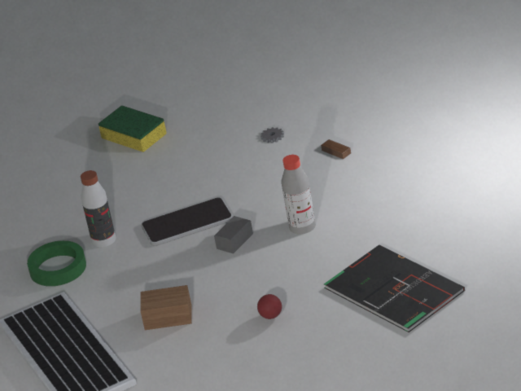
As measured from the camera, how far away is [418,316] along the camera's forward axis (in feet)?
11.92

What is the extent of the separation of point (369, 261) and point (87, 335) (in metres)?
0.51

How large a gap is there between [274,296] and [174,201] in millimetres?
421

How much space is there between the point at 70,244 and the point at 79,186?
219mm

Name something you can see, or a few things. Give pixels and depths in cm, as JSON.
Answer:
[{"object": "sponge", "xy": [132, 128], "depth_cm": 419.2}, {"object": "block", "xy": [165, 307], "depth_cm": 370.1}]

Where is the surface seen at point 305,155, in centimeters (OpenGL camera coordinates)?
(8.5, 7.5, -409.0)

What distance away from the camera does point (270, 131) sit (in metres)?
4.16

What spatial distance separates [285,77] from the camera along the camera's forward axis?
4327 millimetres

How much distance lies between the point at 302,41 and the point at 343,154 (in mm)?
451

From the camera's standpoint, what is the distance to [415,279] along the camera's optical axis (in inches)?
146.30

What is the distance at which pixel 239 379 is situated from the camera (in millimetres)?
3584

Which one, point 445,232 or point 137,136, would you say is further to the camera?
point 137,136

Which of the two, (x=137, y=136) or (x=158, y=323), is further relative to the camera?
(x=137, y=136)

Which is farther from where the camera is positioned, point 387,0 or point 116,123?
point 387,0

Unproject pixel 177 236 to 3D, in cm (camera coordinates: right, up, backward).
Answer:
(-15.0, -7.5, -392.9)

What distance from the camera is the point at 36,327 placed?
147.78 inches

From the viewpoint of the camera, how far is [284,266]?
12.523ft

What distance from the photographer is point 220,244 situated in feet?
12.72
